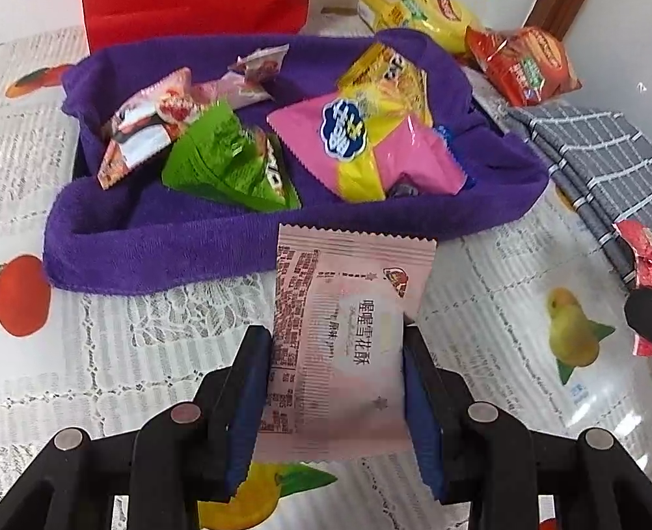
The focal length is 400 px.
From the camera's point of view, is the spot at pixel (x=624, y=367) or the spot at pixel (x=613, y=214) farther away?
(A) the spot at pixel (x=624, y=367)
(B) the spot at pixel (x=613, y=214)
B
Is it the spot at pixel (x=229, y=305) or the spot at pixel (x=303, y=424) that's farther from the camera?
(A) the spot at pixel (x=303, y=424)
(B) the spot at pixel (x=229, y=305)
B
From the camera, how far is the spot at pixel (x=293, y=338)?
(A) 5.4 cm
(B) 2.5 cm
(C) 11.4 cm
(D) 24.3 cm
C
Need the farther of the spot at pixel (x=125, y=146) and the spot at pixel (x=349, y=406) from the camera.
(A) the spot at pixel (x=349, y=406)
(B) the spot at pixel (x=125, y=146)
B
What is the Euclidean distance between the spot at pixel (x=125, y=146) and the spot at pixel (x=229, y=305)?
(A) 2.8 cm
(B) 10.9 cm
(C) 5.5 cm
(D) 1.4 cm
B
